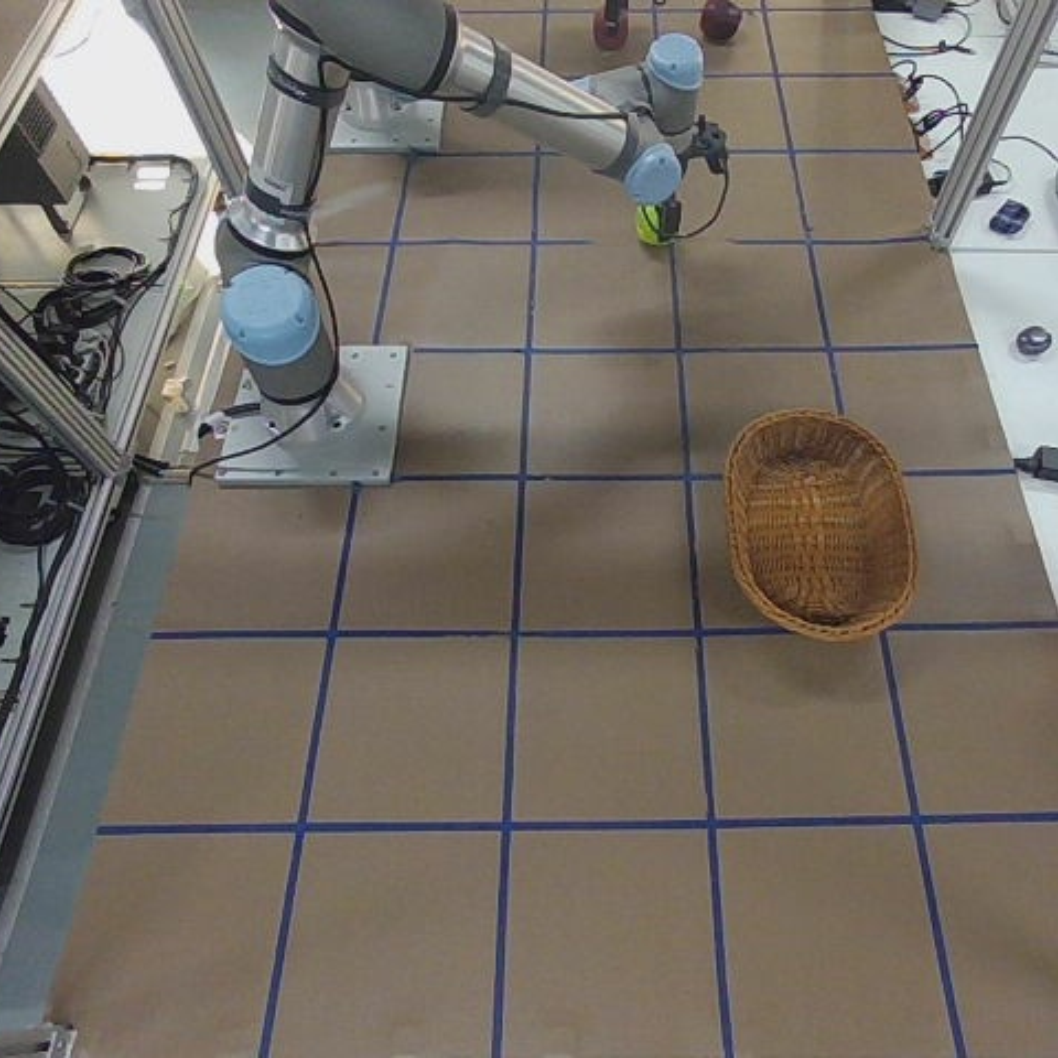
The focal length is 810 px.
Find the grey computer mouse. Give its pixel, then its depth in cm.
(1034, 338), 138.9 cm
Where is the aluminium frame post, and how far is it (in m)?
(942, 232), 1.377 m
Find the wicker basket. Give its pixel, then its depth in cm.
(834, 558), 109.4 cm
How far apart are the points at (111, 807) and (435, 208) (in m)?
1.07
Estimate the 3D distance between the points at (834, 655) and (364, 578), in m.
0.63
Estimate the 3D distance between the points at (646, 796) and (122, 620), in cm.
154.4
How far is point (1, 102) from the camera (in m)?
1.60
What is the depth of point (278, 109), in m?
0.96
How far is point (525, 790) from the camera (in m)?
0.96
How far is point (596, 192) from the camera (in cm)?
148.3
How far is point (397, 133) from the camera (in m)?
1.55
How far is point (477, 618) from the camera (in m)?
1.08
